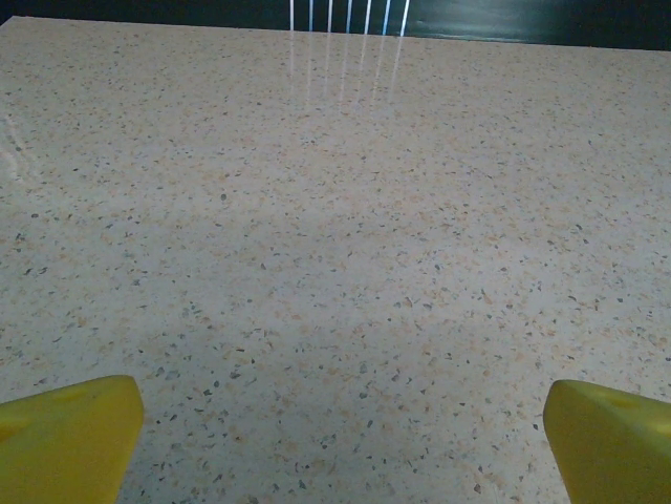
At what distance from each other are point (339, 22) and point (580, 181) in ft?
0.890

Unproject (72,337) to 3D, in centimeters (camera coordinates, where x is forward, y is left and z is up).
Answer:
(17.3, 11.3, -3.7)

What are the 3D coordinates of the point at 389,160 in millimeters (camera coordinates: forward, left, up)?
(273, -36, 61)

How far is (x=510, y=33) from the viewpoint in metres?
0.418

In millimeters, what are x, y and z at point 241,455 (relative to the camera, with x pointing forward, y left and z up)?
(148, 34, -74)

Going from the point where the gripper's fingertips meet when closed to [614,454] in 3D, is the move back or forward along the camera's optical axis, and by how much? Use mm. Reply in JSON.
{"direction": "back", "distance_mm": 22}

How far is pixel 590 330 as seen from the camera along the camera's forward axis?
0.195 meters

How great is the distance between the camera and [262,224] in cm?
22.5

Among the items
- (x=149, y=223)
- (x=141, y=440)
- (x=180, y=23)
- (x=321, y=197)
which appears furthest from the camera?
(x=180, y=23)

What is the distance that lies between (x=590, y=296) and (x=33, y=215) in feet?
0.976

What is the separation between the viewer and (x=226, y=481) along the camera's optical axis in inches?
5.60

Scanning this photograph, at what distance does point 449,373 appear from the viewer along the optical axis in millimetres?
176

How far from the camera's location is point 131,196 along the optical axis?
0.232 meters

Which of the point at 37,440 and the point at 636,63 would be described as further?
the point at 636,63

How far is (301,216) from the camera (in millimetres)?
231

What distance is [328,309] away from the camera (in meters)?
0.192

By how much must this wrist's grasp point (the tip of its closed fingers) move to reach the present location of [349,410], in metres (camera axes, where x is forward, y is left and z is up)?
(0.069, -0.004, -0.029)

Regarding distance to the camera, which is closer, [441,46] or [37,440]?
[37,440]

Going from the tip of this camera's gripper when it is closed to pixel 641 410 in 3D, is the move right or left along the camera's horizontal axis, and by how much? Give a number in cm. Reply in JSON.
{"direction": "right", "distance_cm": 5.4}

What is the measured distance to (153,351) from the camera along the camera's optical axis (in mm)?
172

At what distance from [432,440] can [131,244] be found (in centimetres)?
17.0

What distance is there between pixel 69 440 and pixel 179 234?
0.155 metres

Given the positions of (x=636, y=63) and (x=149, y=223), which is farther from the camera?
(x=636, y=63)

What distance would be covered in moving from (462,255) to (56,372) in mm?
196

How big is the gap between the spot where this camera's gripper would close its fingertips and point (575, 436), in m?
0.049

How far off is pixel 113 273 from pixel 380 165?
0.551ft

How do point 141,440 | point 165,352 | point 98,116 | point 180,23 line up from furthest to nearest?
point 180,23 > point 98,116 > point 165,352 > point 141,440
